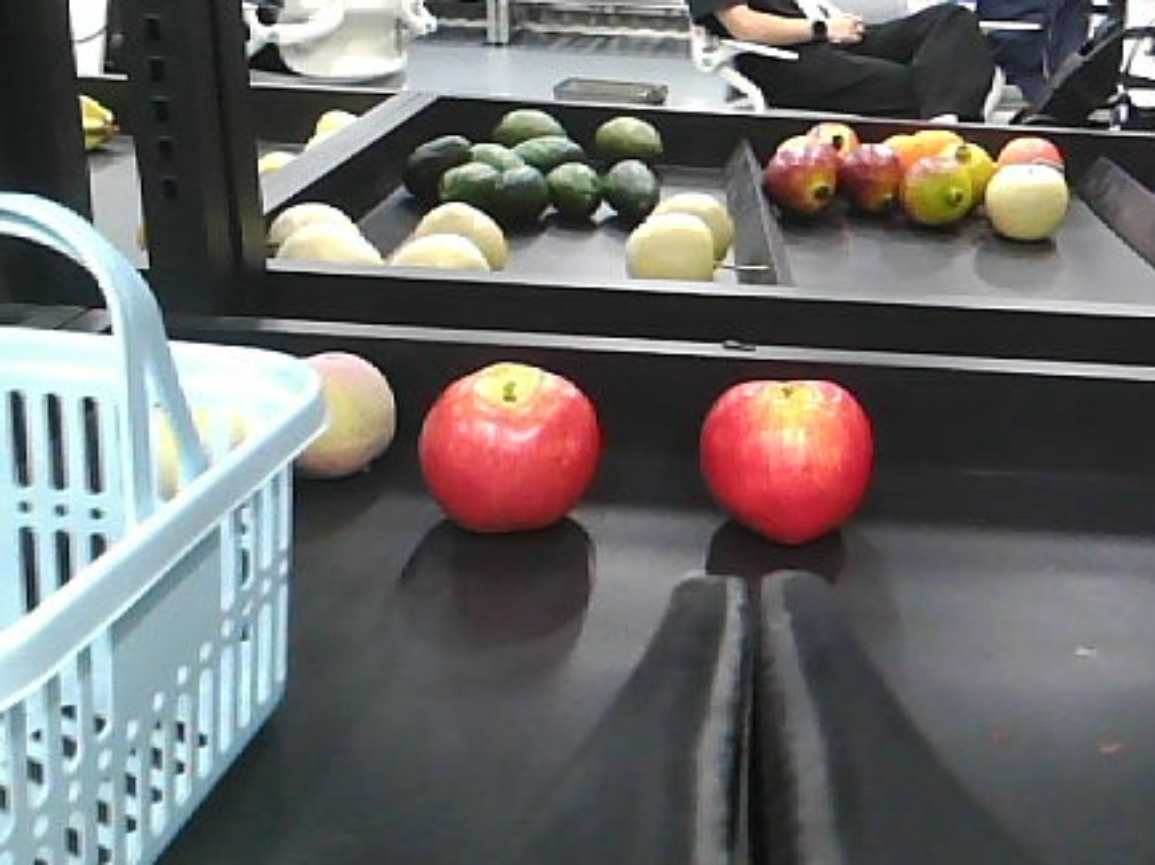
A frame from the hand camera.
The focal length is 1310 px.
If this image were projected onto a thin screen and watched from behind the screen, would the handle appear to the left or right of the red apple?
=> Right.
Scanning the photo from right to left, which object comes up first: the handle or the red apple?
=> The red apple.
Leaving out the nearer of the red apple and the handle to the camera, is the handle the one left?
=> No.
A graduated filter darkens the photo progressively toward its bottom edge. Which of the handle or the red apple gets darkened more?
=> The red apple.
